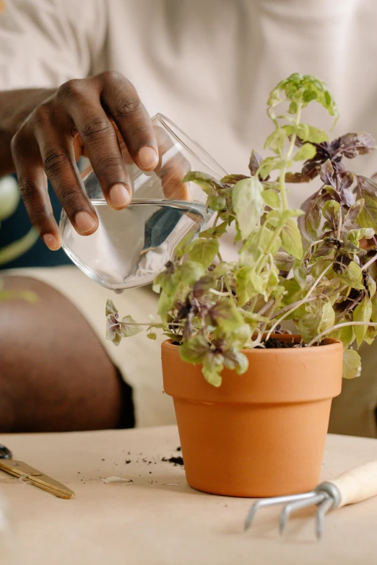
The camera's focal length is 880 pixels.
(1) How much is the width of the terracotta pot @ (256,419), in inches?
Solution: 5.3 in.
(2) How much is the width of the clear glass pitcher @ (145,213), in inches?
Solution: 4.2 in.
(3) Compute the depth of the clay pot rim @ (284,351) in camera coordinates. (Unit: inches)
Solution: 26.8 in.
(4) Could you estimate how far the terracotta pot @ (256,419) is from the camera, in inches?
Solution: 27.2 in.
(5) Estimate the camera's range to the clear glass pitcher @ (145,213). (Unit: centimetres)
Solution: 80.4 cm.
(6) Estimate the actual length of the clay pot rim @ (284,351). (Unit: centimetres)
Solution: 14.6 cm.
